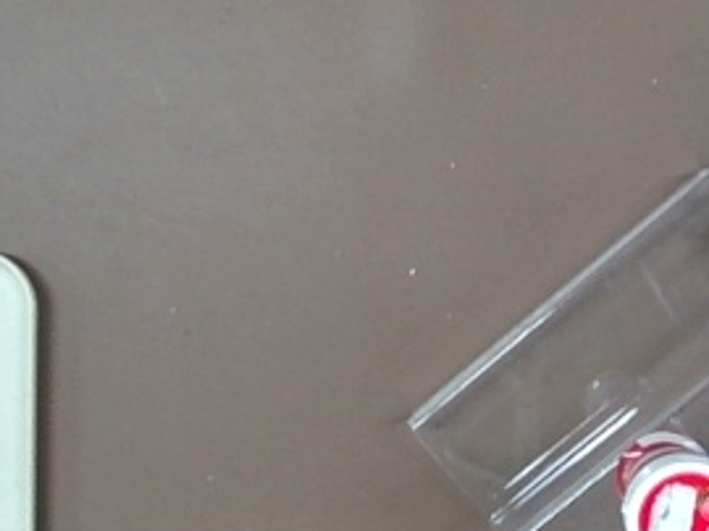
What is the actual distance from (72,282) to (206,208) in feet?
0.297

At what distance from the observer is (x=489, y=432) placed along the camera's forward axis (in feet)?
1.959

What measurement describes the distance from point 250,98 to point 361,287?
12.4 cm

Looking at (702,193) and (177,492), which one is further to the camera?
(177,492)

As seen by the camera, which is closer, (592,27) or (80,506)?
(592,27)

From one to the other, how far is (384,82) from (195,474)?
0.836 ft

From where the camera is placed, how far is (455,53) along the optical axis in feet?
1.960

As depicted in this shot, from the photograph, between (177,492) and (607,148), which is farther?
(177,492)

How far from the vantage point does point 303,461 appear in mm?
620

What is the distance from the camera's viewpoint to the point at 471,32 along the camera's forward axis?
0.595 m

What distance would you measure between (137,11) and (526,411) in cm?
31.5

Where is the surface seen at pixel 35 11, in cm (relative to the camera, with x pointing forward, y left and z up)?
(64.4, 17.6, 14.1)

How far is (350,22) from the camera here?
0.608 meters

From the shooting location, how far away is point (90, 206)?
25.20 inches

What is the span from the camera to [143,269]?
635 millimetres

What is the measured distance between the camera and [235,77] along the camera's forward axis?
62.1 cm

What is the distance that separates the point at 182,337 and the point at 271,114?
0.140 metres

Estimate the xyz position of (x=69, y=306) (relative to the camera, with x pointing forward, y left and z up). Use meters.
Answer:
(0.644, 0.164, -0.025)

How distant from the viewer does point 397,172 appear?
0.606 meters

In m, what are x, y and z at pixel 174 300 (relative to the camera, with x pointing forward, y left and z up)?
(0.632, 0.103, -0.022)

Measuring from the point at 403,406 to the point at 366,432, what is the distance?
27 millimetres
